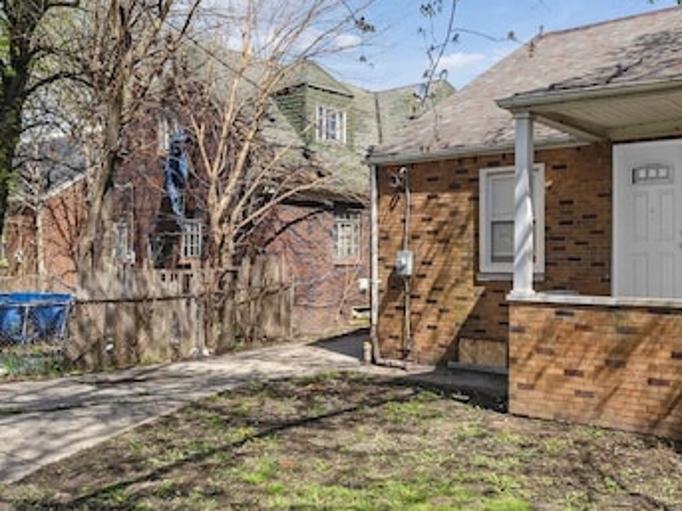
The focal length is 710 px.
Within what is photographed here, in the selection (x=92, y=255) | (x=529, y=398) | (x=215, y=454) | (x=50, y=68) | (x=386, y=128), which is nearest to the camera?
(x=215, y=454)

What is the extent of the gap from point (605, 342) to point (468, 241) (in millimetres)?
3574

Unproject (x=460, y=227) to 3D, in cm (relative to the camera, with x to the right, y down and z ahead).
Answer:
(165, -38, 970)

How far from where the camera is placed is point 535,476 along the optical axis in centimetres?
488

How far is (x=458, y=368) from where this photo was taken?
961cm

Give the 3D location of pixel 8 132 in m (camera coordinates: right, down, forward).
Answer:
(-5.62, -2.09, 12.84)

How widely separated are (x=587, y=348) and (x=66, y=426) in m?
4.83

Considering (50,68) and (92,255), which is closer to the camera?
(92,255)

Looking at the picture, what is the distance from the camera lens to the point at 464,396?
772cm

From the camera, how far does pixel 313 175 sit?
16428mm

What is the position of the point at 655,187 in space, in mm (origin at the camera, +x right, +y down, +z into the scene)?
(3721, -802, 8186)

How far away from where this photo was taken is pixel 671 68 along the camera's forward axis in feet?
21.1

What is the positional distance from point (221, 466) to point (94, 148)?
13.2 metres

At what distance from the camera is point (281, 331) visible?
13880 mm

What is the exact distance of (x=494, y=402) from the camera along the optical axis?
24.2ft

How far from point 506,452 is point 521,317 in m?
1.69

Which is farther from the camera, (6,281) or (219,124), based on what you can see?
(6,281)

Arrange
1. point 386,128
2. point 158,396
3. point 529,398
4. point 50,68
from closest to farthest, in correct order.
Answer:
point 529,398, point 158,396, point 50,68, point 386,128

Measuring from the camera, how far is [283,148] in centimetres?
1624

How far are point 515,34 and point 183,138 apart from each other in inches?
523

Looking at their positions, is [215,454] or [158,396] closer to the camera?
[215,454]

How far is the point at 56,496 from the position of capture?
4.77 meters

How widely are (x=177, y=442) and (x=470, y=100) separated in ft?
23.9
